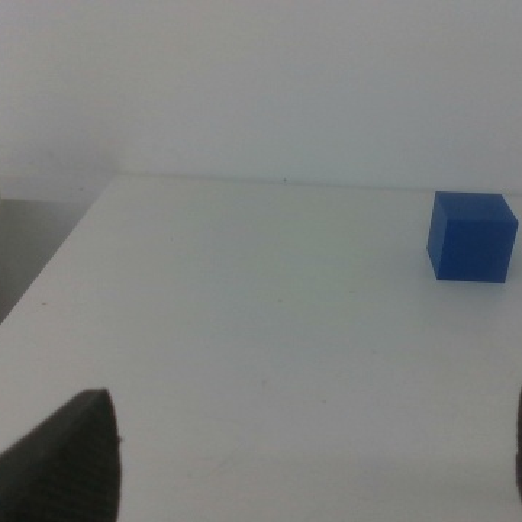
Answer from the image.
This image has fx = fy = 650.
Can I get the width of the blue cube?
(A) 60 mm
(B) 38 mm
A
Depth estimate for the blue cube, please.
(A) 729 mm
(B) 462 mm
B
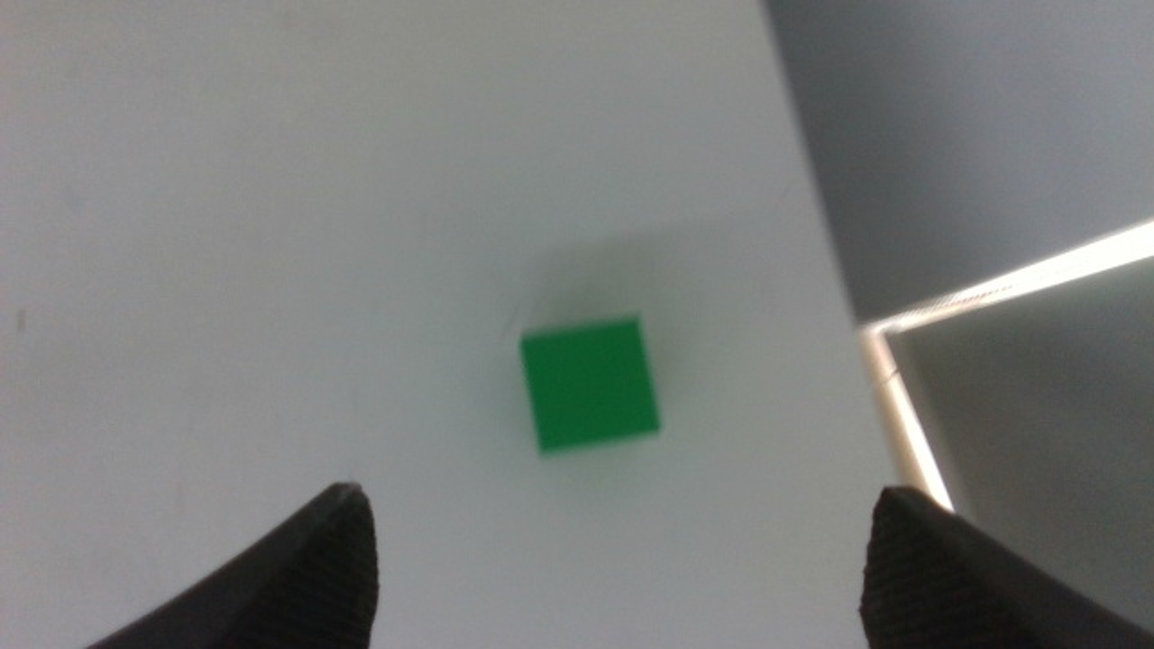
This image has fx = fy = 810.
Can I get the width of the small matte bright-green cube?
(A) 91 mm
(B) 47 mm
B
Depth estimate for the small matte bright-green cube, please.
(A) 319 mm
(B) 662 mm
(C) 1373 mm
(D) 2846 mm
A
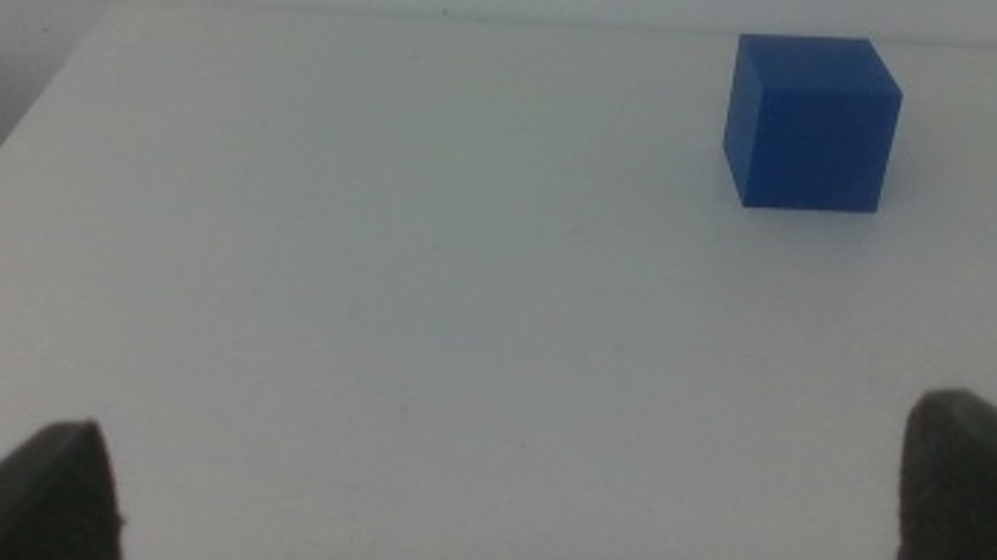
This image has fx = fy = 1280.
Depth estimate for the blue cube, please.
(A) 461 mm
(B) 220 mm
A
